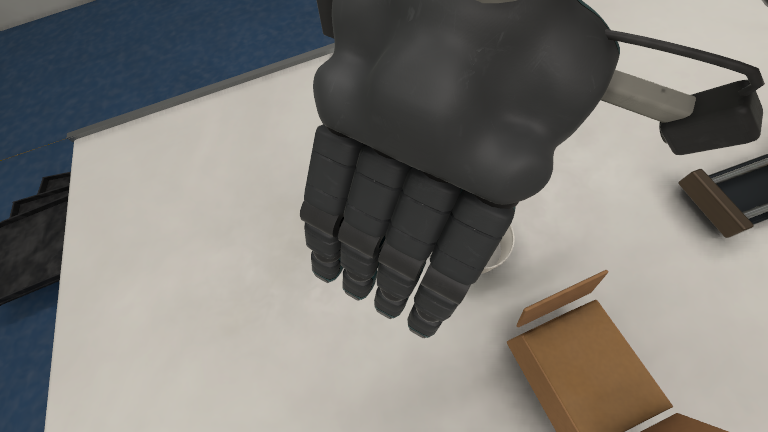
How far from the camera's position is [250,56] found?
2074 mm

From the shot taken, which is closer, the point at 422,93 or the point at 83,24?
the point at 422,93

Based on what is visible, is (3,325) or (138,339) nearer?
(138,339)

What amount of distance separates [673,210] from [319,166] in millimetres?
582

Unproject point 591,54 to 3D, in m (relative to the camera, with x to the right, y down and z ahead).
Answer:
(0.075, -0.058, 0.123)

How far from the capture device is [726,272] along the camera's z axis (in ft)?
1.555

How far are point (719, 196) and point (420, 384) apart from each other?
489mm

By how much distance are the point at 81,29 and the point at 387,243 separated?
11.035 feet

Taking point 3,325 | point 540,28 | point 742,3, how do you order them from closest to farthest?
point 540,28
point 742,3
point 3,325

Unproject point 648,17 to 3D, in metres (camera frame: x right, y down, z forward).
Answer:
(0.538, -0.404, 0.691)

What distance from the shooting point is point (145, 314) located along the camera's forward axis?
548 millimetres

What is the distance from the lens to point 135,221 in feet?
2.057

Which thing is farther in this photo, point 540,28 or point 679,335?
point 679,335

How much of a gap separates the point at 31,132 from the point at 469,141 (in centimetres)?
288.0

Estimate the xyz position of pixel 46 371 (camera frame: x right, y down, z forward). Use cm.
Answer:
(-139.0, 64.0, 139.8)

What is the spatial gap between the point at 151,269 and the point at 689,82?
1007 millimetres

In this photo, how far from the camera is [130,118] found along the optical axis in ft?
2.412

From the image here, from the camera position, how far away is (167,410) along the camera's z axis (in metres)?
0.484

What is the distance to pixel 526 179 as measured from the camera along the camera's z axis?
0.452 ft

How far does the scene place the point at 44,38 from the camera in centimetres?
241.5

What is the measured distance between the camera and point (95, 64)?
7.284 feet

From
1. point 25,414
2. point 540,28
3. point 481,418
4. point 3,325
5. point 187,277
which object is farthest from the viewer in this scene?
point 3,325

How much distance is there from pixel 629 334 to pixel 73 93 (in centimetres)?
296.6
